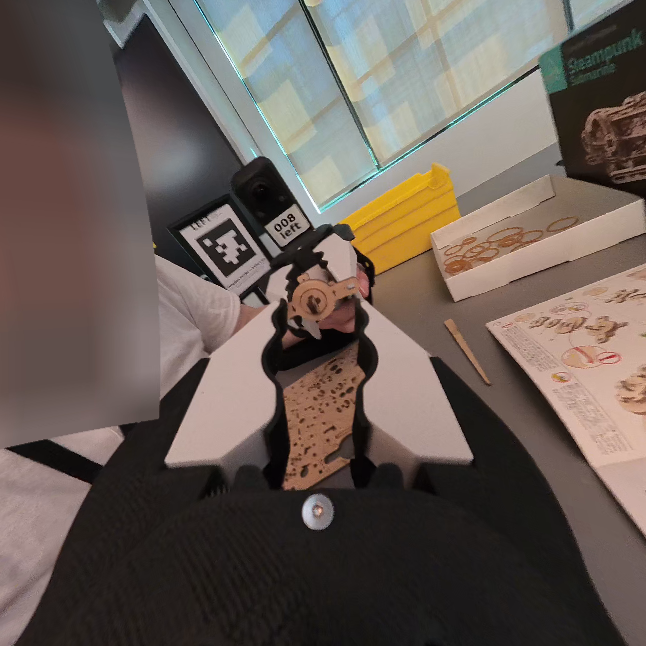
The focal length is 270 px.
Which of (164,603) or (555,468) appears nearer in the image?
(164,603)

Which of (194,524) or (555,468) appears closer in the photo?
(194,524)

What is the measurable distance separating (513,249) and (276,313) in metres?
0.358

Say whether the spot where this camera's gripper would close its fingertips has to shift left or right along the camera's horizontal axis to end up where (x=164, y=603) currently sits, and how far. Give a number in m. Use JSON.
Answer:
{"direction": "left", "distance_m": 0.022}

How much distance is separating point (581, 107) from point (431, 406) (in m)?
0.392

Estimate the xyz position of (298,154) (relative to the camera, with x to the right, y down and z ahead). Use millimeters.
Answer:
(-237, -1619, 2600)

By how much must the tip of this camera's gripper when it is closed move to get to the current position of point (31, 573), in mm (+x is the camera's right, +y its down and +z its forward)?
(-199, 186, 34)

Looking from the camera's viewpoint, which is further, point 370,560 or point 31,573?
point 31,573

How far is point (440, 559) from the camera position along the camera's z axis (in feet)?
0.146

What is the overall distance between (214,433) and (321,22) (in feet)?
10.324

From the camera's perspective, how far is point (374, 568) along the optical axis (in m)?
0.043

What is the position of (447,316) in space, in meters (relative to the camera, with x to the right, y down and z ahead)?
(0.144, -0.008, 0.313)

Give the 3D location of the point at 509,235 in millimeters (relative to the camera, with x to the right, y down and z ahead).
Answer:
(259, -122, 375)

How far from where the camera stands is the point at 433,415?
7.3 cm

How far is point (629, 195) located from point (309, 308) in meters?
0.327

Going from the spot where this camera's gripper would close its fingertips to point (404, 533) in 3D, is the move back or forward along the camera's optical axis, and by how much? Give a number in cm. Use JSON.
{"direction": "back", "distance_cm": 10.6}

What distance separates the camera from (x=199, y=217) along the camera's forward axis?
86.1cm

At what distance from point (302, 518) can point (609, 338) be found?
0.230m

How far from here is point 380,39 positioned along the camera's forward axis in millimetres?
2122

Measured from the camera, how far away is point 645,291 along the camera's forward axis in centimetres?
19.4

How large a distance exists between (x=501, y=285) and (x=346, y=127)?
107.80 inches

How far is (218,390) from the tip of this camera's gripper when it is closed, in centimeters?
8.5

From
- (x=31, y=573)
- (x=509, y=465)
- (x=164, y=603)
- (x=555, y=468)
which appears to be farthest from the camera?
(x=31, y=573)

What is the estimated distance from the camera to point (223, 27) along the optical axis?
2224 mm

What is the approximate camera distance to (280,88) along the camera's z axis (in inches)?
93.25

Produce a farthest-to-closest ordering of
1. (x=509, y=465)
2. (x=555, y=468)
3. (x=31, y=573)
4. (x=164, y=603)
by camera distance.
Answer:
1. (x=31, y=573)
2. (x=555, y=468)
3. (x=509, y=465)
4. (x=164, y=603)

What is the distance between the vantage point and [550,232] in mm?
328
